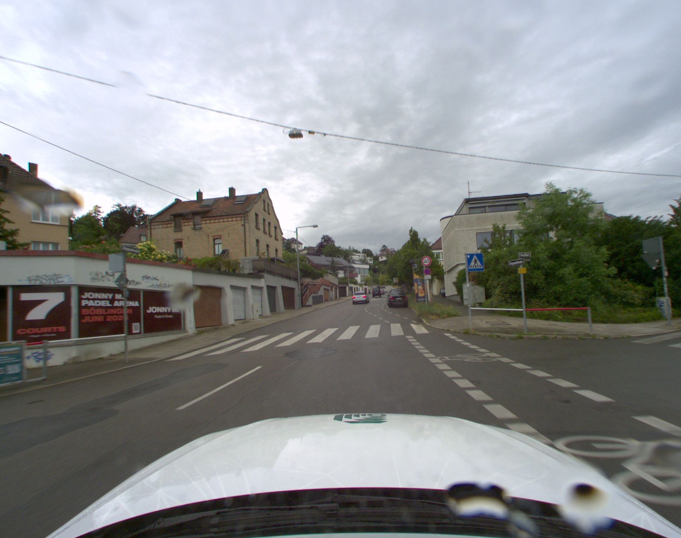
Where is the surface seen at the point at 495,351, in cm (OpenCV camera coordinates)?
(408, 214, 813)

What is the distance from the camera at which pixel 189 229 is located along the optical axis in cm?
3696

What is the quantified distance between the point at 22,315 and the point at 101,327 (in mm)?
1977

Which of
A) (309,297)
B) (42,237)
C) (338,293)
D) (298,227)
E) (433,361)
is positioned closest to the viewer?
(433,361)

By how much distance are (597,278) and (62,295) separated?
70.7 ft

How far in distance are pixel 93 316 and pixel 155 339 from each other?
2.88 m

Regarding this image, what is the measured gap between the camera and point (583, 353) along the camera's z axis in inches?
299

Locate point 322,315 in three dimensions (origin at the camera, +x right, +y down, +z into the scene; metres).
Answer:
(-1.33, 3.44, 23.56)

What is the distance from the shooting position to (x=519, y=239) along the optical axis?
764 inches

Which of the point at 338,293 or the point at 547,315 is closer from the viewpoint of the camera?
the point at 547,315

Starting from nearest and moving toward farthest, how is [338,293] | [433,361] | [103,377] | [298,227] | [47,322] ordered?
1. [433,361]
2. [103,377]
3. [47,322]
4. [298,227]
5. [338,293]

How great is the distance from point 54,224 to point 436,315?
3022 cm

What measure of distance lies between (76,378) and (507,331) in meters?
13.4

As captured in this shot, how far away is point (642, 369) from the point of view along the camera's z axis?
18.2 feet

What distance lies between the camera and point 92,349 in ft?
36.0

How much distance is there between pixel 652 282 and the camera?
1767 centimetres

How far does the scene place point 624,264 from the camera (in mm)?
18331

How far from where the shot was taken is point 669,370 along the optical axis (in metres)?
5.40

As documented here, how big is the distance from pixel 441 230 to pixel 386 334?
2697 cm

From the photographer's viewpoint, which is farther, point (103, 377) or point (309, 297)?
point (309, 297)

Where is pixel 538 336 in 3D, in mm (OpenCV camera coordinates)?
(6929, 2323, 10775)

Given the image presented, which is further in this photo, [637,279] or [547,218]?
[637,279]

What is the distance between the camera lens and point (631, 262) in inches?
703
